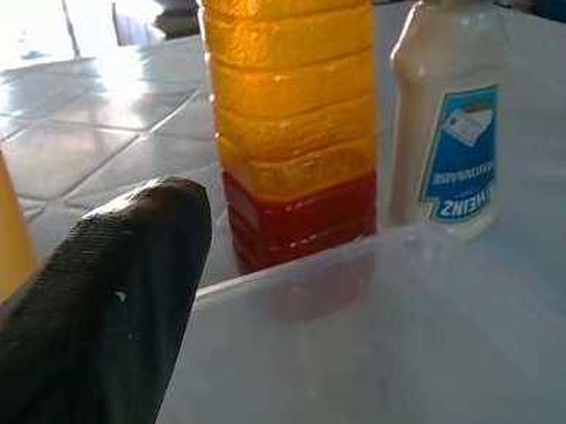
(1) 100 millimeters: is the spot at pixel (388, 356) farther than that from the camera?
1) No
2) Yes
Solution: 2
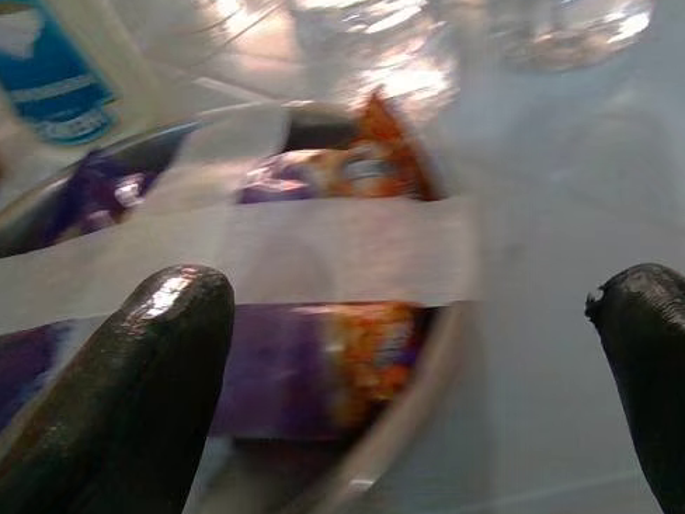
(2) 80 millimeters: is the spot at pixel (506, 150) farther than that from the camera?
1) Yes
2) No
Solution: 1
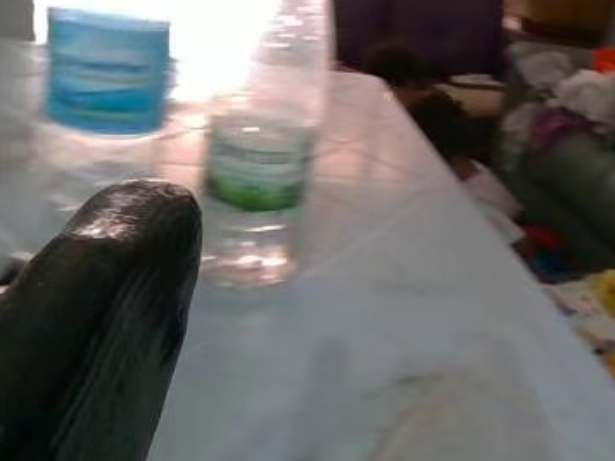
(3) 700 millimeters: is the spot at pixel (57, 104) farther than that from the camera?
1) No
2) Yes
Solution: 1
